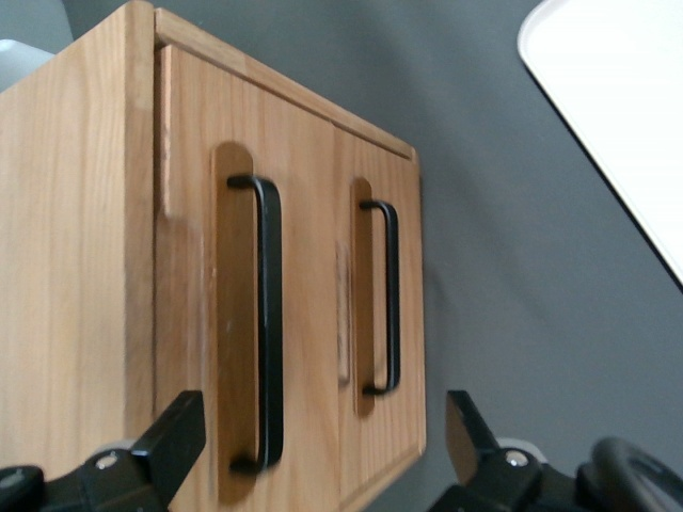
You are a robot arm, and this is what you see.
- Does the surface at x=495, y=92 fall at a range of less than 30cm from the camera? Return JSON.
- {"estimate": false}
